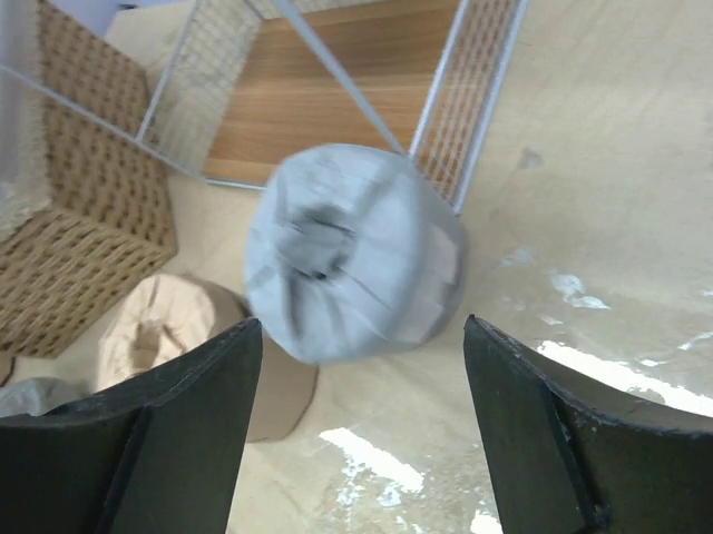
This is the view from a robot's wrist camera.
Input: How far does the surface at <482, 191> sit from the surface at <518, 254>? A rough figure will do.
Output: 5 cm
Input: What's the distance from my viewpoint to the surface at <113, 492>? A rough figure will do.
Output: 6 cm
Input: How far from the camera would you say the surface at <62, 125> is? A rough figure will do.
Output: 42 cm
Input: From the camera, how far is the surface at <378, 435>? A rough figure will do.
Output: 30 cm
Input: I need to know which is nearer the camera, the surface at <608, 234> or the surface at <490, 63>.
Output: the surface at <608, 234>
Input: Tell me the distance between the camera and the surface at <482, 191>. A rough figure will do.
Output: 31 cm
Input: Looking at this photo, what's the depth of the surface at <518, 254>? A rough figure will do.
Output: 29 cm
